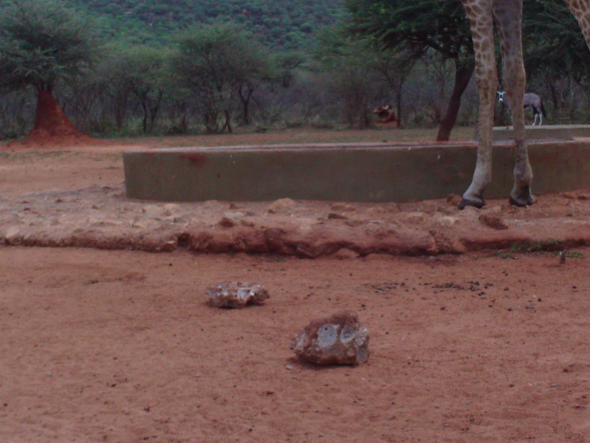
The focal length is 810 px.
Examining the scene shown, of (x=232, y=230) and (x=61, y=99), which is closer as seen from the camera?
(x=232, y=230)

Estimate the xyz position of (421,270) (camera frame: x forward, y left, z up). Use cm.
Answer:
(471, -73, -28)

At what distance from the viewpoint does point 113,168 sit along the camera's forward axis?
12884mm

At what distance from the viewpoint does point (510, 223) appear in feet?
17.6

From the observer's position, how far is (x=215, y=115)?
26754mm

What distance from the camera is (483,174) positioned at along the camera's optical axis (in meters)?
6.11

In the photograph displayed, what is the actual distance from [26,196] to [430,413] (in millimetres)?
6017

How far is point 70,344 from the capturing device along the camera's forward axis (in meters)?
3.52

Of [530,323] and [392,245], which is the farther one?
[392,245]

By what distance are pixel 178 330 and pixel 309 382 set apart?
36.3 inches

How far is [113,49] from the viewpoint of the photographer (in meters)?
28.3

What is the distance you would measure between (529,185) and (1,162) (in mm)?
11338

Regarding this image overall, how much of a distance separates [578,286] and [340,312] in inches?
65.5

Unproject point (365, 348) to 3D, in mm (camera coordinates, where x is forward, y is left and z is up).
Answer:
(3150, -274, -484)

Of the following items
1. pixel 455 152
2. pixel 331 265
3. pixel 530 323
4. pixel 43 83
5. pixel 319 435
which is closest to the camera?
pixel 319 435

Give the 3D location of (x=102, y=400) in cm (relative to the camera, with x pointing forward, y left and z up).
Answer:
(283, 63, -59)

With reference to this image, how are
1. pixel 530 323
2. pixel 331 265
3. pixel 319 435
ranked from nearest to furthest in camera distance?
pixel 319 435
pixel 530 323
pixel 331 265

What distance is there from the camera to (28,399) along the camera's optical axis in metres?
2.87

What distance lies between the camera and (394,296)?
4146mm

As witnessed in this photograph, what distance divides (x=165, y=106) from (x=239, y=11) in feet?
72.8

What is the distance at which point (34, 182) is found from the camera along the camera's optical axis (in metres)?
10.9

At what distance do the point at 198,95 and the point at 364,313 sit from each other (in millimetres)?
23829

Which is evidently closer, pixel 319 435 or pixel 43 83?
pixel 319 435
